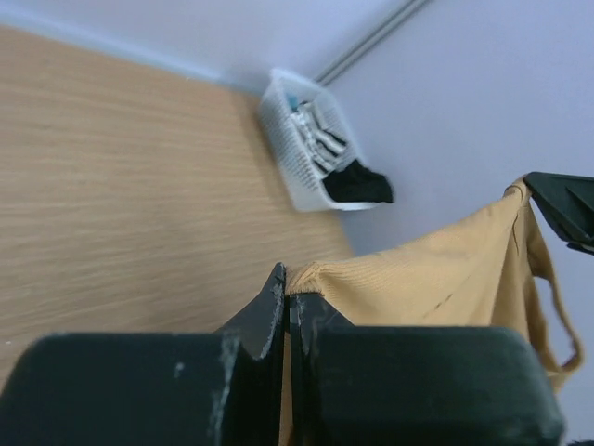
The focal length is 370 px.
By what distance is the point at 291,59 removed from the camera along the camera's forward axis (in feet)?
2.84

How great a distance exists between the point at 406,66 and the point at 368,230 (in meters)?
0.41

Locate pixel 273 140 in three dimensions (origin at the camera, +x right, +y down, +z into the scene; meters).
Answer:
(-0.056, -0.191, 0.826)

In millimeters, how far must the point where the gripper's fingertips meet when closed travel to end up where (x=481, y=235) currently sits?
207

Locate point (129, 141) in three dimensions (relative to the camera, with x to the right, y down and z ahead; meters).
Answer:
(-0.266, -0.132, 0.571)

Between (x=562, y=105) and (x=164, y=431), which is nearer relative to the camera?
(x=164, y=431)

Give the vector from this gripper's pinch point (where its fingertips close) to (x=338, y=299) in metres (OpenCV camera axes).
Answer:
(0.020, 0.013, 0.004)

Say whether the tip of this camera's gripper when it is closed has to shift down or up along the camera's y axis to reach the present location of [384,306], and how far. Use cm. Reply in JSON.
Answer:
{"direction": "down", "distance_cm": 2.1}

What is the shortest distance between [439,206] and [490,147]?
0.16 meters

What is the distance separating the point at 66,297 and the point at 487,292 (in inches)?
17.44

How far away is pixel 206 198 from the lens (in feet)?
2.09

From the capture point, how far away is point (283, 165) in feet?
2.67

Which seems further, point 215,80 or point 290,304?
point 215,80

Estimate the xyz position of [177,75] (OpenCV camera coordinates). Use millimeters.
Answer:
(-238, -296, 717)

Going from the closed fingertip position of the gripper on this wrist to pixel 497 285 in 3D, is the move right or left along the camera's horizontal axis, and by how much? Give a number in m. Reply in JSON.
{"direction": "right", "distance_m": 0.177}

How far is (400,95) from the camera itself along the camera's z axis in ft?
2.85

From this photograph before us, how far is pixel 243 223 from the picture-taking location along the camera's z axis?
680 mm

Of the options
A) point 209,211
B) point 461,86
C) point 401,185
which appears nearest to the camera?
point 209,211

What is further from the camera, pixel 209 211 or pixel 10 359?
pixel 209 211

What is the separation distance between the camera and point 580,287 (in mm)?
677

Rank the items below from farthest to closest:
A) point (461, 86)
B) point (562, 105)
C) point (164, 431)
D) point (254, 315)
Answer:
point (461, 86) > point (562, 105) > point (254, 315) > point (164, 431)

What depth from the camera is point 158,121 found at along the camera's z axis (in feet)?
2.07

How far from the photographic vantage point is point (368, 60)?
35.73 inches

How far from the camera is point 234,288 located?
1.972 ft

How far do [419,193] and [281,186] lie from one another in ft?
1.07

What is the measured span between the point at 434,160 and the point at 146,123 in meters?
0.61

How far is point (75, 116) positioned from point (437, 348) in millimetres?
614
